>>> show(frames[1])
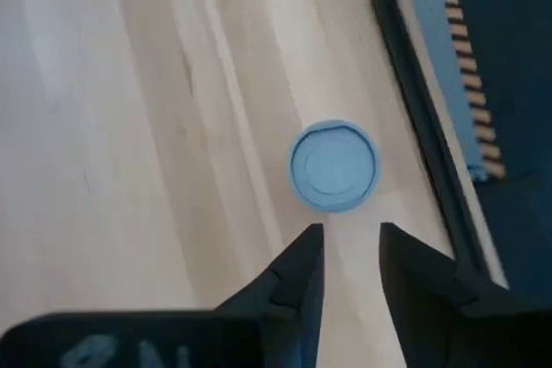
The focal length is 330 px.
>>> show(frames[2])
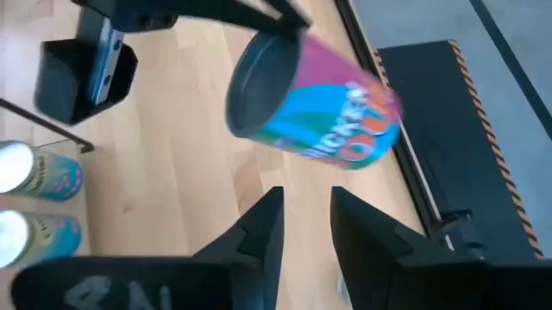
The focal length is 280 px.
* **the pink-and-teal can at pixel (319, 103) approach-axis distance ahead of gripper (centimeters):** 4
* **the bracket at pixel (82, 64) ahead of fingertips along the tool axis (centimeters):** 5
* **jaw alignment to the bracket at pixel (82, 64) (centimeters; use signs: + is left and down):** 11, -5
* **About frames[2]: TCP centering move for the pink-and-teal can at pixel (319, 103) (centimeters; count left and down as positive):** -1, -3
